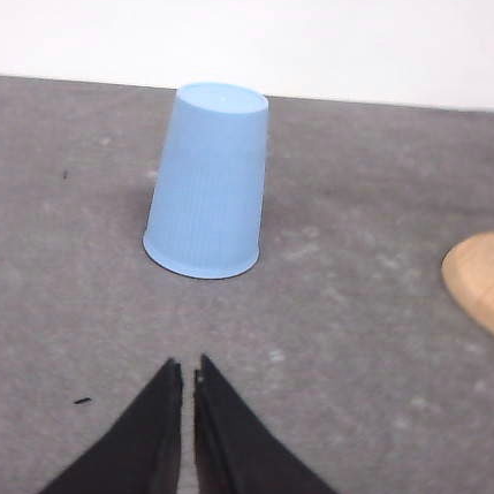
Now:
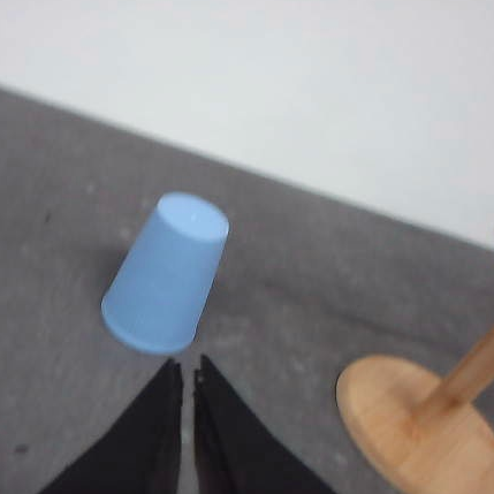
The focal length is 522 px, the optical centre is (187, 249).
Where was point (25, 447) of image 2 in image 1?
[87, 397]
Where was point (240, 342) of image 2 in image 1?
[313, 251]
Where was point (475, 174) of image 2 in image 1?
out of view
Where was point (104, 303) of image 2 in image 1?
[145, 239]
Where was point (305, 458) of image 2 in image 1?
[432, 353]
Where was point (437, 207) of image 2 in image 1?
[493, 87]
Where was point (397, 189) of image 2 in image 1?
[444, 77]
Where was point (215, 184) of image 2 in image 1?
hidden
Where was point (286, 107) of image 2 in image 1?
[297, 15]
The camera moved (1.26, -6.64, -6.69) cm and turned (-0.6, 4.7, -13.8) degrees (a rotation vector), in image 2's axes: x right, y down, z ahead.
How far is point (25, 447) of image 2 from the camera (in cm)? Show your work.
In image 1: (87, 397)
Lens distortion: small
Without the rotation = (87, 397) rotated by (0.6, -4.7, 13.8) degrees = (10, 361)
Shift in y = 361 - 447 = -86 px
Pixels from centre = 361 - 249 = 112 px
Depth = (focal length × move down - pixels from centre × move ahead) / shift = (522 × (-6.64) - 112 × (-6.69)) / (-86) = (-3466.08 - (-749.28)) / (-86) = -2716.8 / (-86) = 31.6 cm
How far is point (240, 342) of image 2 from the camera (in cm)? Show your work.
In image 1: (313, 251)
Lens distortion: small
Without the rotation = (313, 251) rotated by (0.6, -4.7, 13.8) degrees = (265, 270)
Shift in y = 270 - 342 = -72 px
Pixels from centre = 270 - 249 = 21 px
Depth = (focal length × move down - pixels from centre × move ahead) / shift = (522 × (-6.64) - 21 × (-6.69)) / (-72) = (-3466.08 - (-140.49)) / (-72) = -3325.59 / (-72) = 46.2 cm
